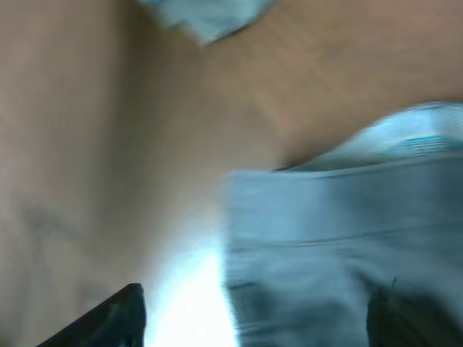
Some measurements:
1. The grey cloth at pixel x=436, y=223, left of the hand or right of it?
Right.
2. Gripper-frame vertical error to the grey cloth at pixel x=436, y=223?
2.1 centimetres down.
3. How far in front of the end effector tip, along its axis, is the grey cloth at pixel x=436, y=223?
8.4 centimetres.
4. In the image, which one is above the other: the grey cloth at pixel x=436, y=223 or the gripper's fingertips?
The grey cloth at pixel x=436, y=223.
